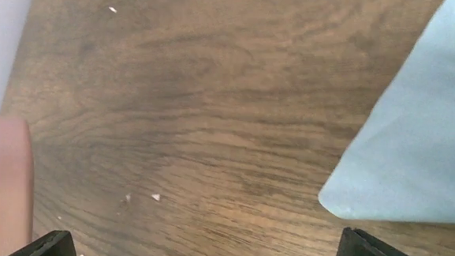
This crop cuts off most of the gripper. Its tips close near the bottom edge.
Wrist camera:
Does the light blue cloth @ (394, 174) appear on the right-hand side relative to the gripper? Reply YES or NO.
YES

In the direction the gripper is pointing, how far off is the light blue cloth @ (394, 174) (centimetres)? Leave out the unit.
4.3

